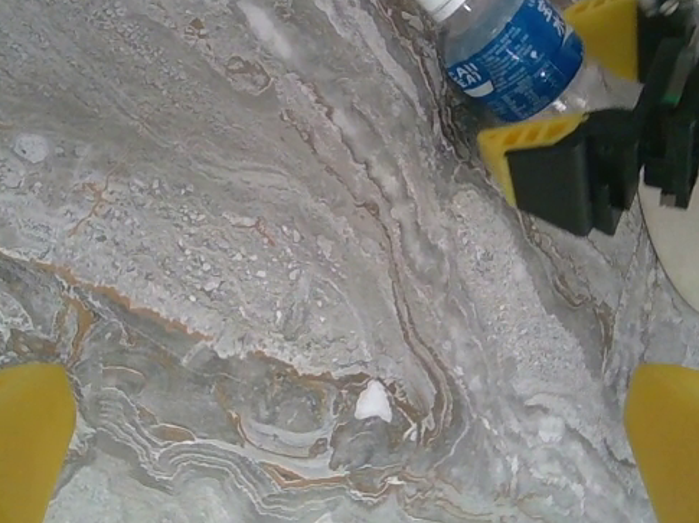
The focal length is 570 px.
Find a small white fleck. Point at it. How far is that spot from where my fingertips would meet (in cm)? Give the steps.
Where the fingertips would meet: pixel (347, 396), depth ≈ 9.3 cm
Small white fleck: pixel (372, 402), depth ≈ 25.9 cm
Forward = object depth - fingertip depth = 25.9 - 9.3 = 16.6 cm
Right of the fingertips ≈ 1.4 cm
Down from the fingertips ≈ 6.5 cm
Total distance = √(forward² + right² + down²) = √(16.6² + 1.4² + 6.5²) = 17.9 cm
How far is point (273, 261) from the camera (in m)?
0.243
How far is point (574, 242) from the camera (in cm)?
37.1
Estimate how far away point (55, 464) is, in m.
0.090
